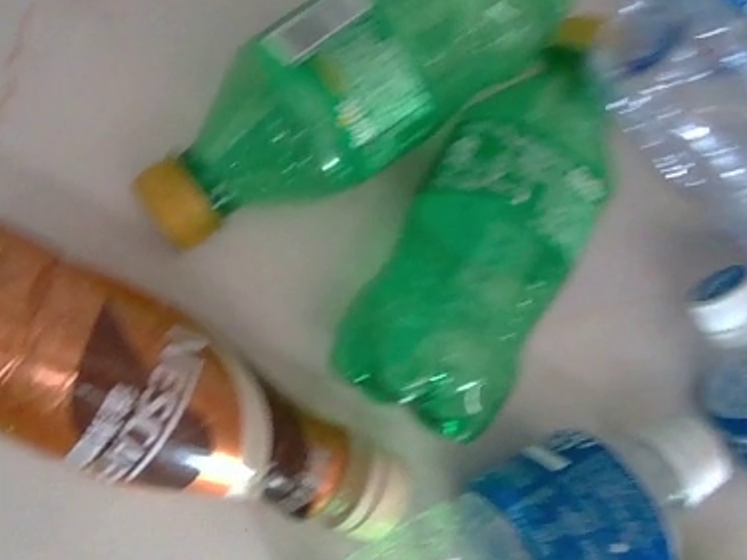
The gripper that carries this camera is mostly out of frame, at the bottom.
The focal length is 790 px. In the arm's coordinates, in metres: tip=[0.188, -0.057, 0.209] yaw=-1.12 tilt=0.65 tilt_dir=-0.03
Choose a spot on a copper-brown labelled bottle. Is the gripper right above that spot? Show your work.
Copper-brown labelled bottle: pixel (96, 387)
Where the gripper would land: (207, 435)
Gap right in the image ≈ -0.031 m
Gap up in the image ≈ 0.015 m
Image right, in the arm's axes = (cos(yaw), sin(yaw)) = (cos(-1.12), sin(-1.12)) = (0.436, -0.900)
Image up, in the arm's axes = (-sin(yaw), cos(yaw)) = (0.900, 0.436)
Move = gap right × image right + gap up × image up = -0.031 × (0.436, -0.900) + 0.015 × (0.900, 0.436) = (0.000, 0.034) m
Goal = tip + move = (0.188, -0.057) + (0.000, 0.034) = (0.188, -0.023) m
Distance to move = √(0.000² + 0.034²) = 0.034 m
Lined up (within 0.02 m)? 0.034 ≥ 0.02, so no
